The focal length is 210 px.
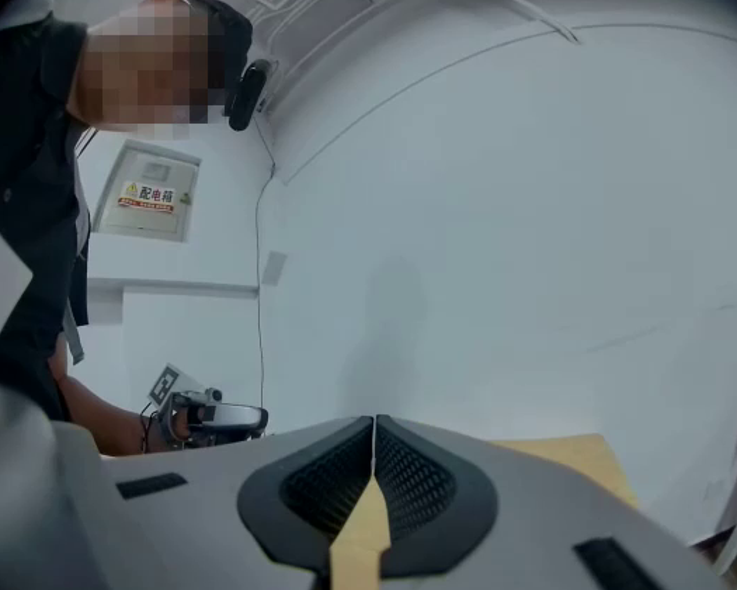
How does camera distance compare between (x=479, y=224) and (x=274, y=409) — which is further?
(x=274, y=409)

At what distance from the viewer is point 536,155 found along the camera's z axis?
0.451 m

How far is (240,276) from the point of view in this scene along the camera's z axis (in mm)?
1005

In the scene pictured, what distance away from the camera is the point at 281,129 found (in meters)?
1.316

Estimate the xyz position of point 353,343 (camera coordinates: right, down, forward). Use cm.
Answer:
(-6.1, 18.7, 80.9)

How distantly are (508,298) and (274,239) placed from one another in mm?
1115

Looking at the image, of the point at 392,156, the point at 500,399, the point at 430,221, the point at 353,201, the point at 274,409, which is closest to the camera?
the point at 500,399

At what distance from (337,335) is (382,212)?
19.98 inches

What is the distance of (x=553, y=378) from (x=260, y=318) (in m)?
1.249

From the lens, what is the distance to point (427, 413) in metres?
0.612

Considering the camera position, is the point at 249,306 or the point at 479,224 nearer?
the point at 479,224

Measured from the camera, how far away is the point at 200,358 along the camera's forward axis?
79.8cm

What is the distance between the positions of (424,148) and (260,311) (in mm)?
1064

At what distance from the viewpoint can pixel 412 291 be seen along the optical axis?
0.673 m

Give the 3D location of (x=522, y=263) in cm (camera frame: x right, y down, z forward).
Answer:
(40.3, -9.0, 48.1)

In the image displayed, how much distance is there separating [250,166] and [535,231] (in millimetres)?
1528

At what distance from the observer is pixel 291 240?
3.588ft

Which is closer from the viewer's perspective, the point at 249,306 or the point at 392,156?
the point at 392,156

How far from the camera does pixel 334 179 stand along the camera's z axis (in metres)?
0.927

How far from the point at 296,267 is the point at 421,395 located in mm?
820

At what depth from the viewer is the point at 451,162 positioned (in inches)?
24.03

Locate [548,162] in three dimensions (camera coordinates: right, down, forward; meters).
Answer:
(0.491, -0.385, 0.434)

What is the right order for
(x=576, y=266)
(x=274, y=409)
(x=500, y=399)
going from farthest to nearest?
(x=274, y=409) > (x=500, y=399) > (x=576, y=266)
